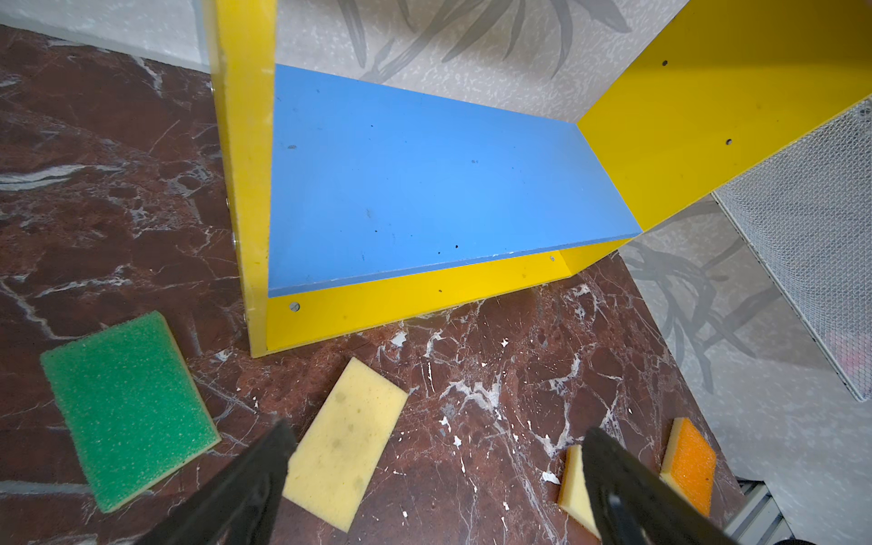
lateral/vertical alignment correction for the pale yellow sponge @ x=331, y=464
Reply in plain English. In the wrist camera view, aligning the jaws with the pale yellow sponge @ x=331, y=464 takes a move of 3.4 inches to the left and 6.7 inches down.
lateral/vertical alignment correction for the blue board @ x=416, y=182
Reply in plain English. In the wrist camera view, aligning the jaws with the blue board takes a move of 0.5 inches to the left and 1.2 inches up.
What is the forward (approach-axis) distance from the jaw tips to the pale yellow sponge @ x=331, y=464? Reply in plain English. The axial distance from the jaws to the pale yellow sponge @ x=331, y=464 is 4.2 inches.
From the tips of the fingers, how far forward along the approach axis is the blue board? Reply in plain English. The fingertips would draw even with the blue board after a forward move of 8.9 inches.
